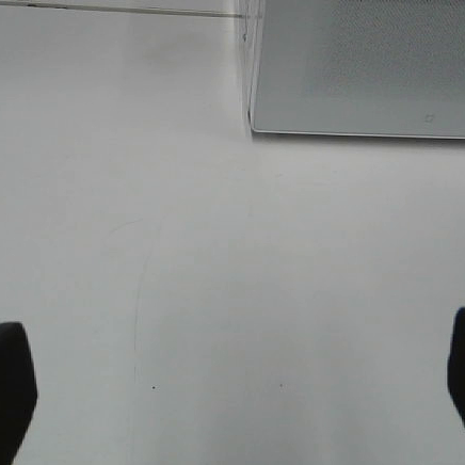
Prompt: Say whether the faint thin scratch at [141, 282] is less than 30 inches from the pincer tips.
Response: yes

